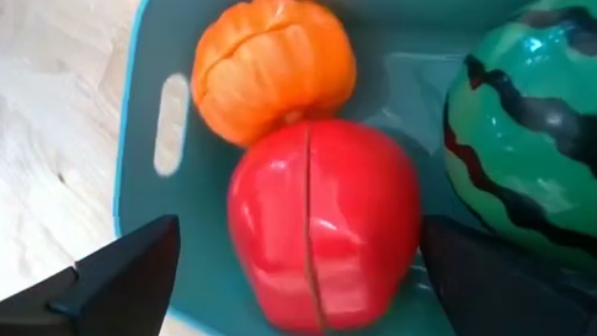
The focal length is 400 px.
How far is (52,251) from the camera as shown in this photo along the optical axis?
234 mm

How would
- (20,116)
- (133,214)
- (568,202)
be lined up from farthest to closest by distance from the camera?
(20,116)
(133,214)
(568,202)

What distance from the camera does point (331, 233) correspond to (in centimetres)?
9.7

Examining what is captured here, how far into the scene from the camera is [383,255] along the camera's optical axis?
3.89 inches

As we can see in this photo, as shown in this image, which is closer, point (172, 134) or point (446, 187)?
point (446, 187)

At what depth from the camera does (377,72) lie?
0.469 feet

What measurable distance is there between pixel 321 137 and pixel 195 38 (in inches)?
2.30

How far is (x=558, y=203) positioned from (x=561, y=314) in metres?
0.019

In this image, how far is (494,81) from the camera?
0.078 metres

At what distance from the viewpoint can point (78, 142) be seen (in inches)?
8.61

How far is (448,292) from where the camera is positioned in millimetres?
97

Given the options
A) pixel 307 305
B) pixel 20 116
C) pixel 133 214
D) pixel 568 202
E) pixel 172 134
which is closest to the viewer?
pixel 568 202

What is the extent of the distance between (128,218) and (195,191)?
2.7 centimetres

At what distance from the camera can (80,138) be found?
21.7cm

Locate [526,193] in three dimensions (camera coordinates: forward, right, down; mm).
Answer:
(76, 42, 5)

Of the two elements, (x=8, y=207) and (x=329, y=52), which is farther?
(x=8, y=207)

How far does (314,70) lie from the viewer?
11.3 cm

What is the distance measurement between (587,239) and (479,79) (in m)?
0.035

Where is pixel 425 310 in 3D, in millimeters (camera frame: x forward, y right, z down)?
(124, 38, 43)

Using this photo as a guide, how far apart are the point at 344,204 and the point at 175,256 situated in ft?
0.149

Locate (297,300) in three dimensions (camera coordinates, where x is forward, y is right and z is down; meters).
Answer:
(0.104, -0.001, 0.034)
